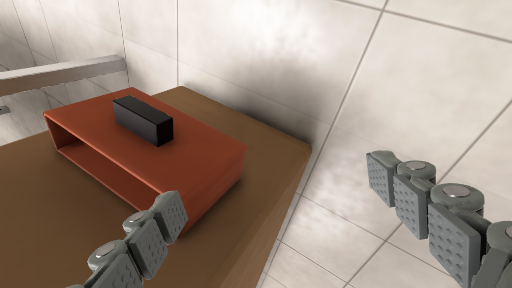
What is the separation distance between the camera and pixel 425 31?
493mm

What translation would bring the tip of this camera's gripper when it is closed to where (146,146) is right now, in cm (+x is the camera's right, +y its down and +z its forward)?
(-21.2, -2.3, 28.9)

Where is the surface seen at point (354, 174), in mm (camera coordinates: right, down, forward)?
(299, 93, 717)

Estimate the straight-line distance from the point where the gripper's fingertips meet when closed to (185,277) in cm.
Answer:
30.4

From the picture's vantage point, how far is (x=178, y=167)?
409 millimetres

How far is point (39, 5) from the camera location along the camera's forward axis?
116.8 cm

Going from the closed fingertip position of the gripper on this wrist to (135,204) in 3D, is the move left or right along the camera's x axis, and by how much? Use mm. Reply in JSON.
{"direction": "left", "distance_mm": 234}

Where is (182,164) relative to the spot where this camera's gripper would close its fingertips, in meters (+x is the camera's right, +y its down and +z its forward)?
(-0.139, 0.009, 0.269)

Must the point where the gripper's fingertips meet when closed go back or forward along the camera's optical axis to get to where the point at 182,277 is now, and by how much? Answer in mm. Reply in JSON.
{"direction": "forward", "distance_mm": 216}

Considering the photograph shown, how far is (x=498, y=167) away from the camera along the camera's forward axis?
0.532 meters

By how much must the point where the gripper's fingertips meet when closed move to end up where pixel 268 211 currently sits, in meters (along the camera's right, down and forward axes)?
(0.017, 0.117, 0.358)

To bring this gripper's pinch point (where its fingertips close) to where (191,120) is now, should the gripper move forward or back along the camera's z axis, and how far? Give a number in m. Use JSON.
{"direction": "forward", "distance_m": 0.387}

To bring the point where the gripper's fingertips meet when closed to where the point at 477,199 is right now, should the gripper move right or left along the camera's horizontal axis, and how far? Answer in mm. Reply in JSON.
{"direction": "right", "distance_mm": 65}

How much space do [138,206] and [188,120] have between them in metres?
0.204

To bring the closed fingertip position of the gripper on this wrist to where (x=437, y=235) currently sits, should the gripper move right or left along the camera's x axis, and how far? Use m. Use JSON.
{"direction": "right", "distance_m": 0.054}

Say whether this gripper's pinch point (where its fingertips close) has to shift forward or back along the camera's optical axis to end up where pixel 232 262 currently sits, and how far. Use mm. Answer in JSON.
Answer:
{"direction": "forward", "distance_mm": 256}

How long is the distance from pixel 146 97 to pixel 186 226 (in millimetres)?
341

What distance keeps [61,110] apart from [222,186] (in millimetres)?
358

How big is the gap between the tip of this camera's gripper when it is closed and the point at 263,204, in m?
0.375

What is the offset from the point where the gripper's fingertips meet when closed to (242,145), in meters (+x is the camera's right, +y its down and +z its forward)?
(-0.038, -0.024, 0.348)
